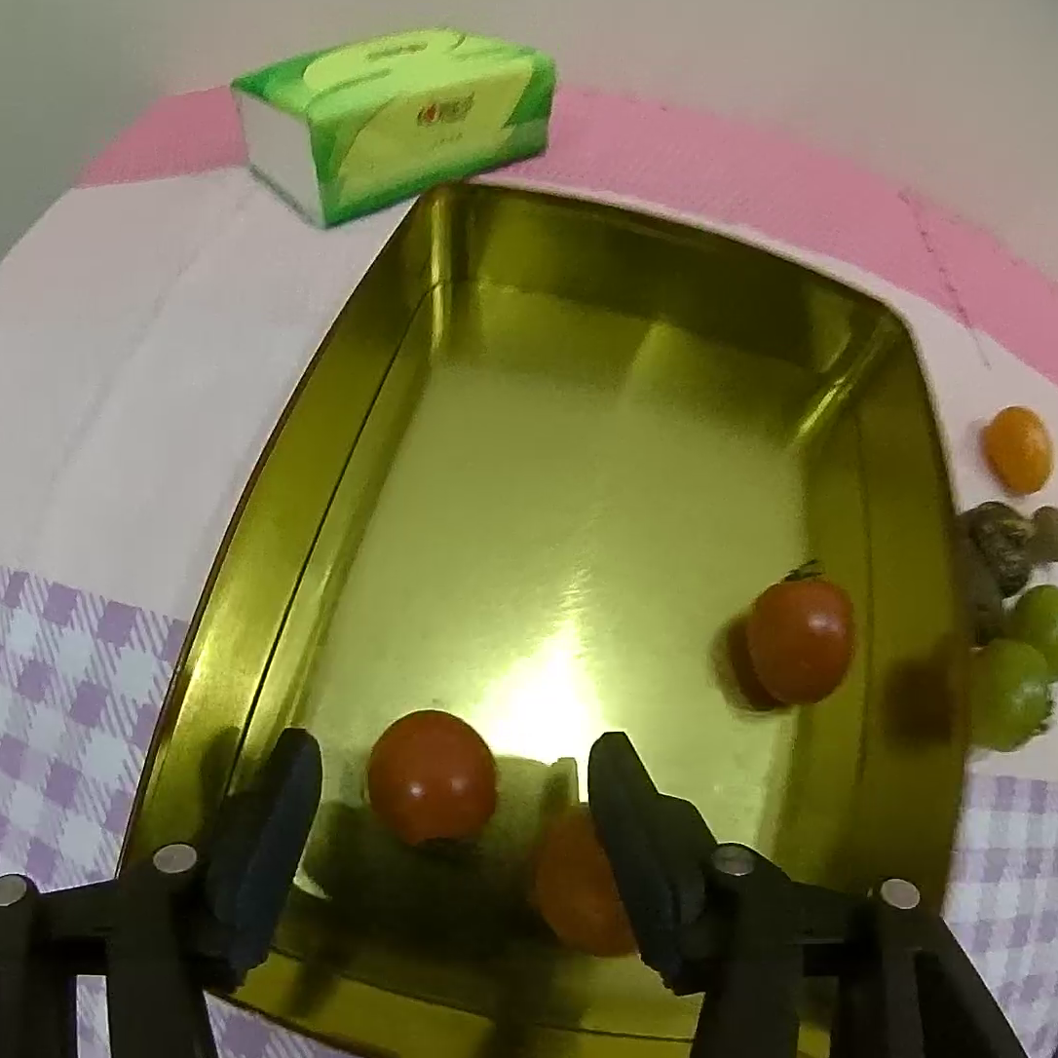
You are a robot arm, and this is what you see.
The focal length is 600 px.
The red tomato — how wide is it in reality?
0.029 m.
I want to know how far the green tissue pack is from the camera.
0.198 m.
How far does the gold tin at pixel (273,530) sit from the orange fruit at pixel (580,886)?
0.105 m.
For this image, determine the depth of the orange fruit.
0.110 m.
